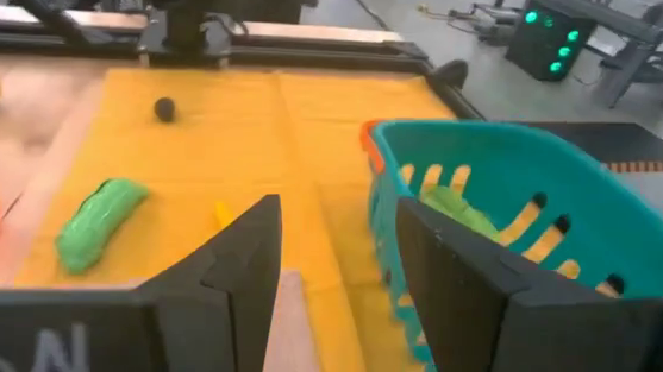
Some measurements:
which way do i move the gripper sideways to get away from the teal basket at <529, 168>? Left
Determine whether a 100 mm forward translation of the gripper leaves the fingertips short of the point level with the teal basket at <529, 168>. Yep
